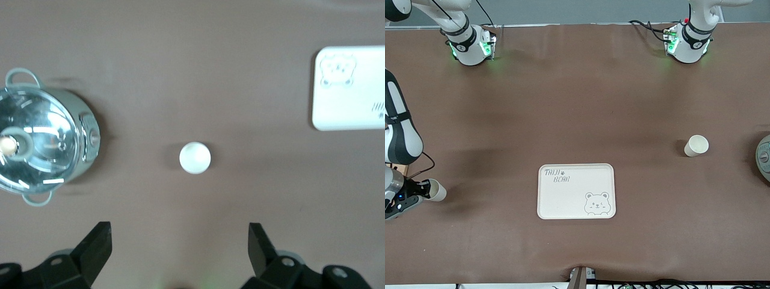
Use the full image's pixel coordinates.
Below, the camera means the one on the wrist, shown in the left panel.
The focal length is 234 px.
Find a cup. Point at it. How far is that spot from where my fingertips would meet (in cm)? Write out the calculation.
Where the fingertips would meet: at (179, 235), depth ≈ 16.4 cm
Cup: at (195, 158), depth ≈ 58.1 cm
Forward = object depth − fingertip depth = 58.1 − 16.4 = 41.7 cm
Right of the fingertips ≈ 1.2 cm
Down from the fingertips ≈ -3.4 cm
Distance = √(forward² + right² + down²) = √(41.7² + 1.2² + (-3.4)²) = 41.9 cm
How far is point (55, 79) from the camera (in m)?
0.616
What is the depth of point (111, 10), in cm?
59.4
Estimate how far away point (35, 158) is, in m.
0.576
